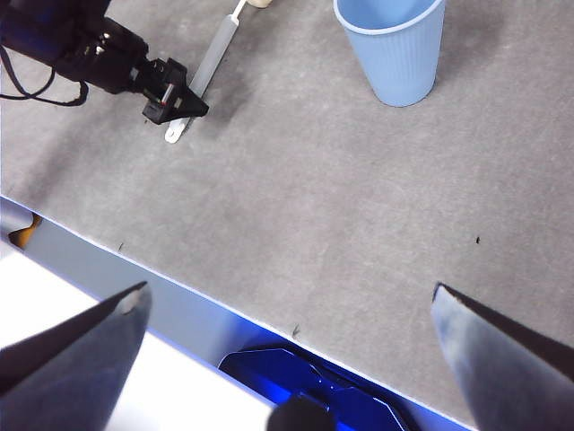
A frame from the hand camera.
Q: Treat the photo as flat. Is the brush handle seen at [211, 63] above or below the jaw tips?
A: The brush handle seen at [211, 63] appears above the jaw tips in the photo.
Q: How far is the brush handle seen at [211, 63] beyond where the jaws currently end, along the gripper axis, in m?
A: The brush handle seen at [211, 63] is 0.384 meters ahead.
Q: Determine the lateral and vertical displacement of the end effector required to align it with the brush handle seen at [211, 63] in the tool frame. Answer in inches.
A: The sideways and vertical offset from the gripper's axis to the brush handle seen at [211, 63] is 3.7 inches to the left and 2.6 inches up.
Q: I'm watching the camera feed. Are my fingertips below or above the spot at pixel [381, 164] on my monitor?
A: The fingertips appear below the spot at pixel [381, 164] in the camera image.
